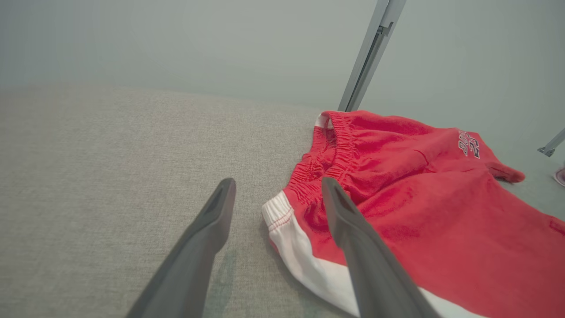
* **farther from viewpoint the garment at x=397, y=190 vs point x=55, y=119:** point x=55, y=119
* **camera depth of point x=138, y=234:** 14.1 cm
